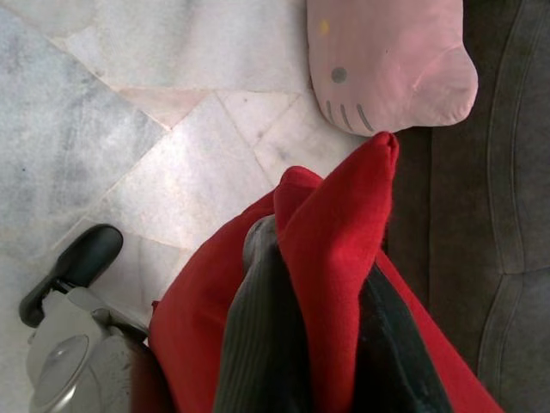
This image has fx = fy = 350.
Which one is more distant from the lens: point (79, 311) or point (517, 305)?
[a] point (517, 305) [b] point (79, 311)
a
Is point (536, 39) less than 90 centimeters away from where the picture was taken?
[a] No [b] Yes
b
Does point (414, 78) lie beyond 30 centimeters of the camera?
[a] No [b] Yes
b
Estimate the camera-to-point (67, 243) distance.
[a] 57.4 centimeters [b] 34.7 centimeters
a
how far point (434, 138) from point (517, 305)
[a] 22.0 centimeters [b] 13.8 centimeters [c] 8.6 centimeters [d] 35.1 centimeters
d
